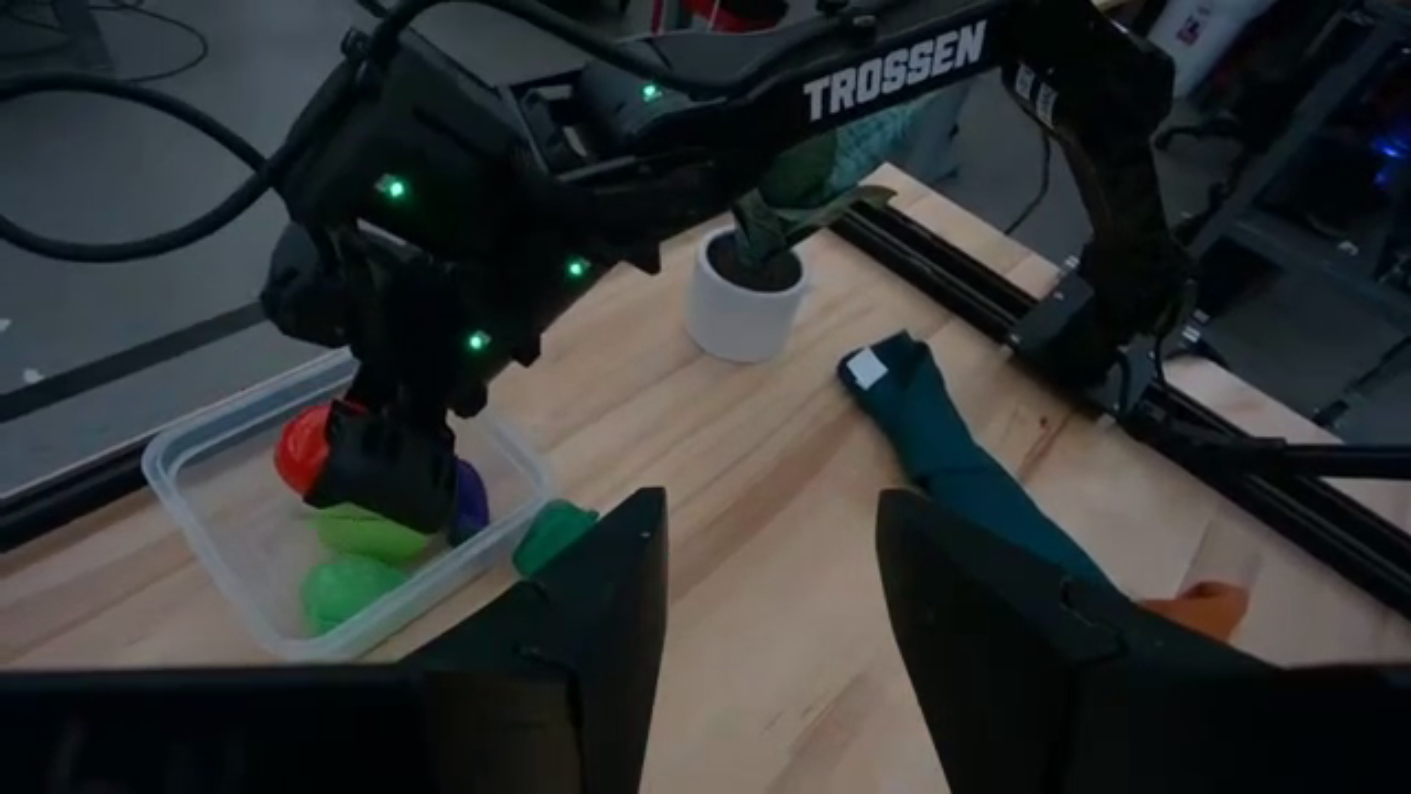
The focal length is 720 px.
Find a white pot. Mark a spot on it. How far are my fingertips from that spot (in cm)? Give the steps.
Where the fingertips would meet: pixel (776, 529), depth ≈ 11.0 cm
White pot: pixel (737, 318), depth ≈ 58.4 cm
Forward = object depth − fingertip depth = 58.4 − 11.0 = 47.4 cm
Right of the fingertips ≈ 1.2 cm
Down from the fingertips ≈ -8.9 cm
Total distance = √(forward² + right² + down²) = √(47.4² + 1.2² + (-8.9)²) = 48.2 cm
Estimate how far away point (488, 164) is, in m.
0.273
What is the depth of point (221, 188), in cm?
193.4
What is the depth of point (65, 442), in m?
1.342
